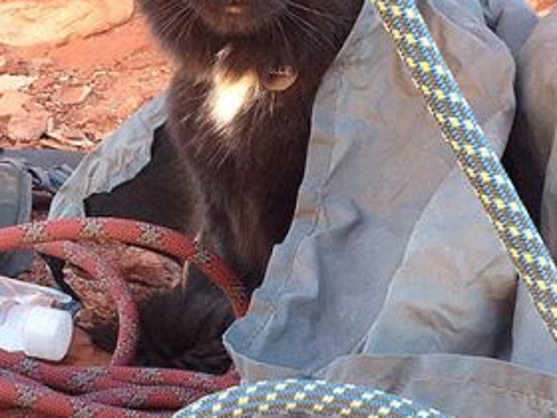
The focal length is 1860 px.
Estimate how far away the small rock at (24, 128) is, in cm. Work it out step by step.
Opposite edges: (0, 117), (49, 117)
Real size ≈ 3.1 cm
Apparent size = 49 - 0 = 49 px
Depth = focal length * real size / apparent size = 1860 * 3.1 / 49 = 117.7 cm
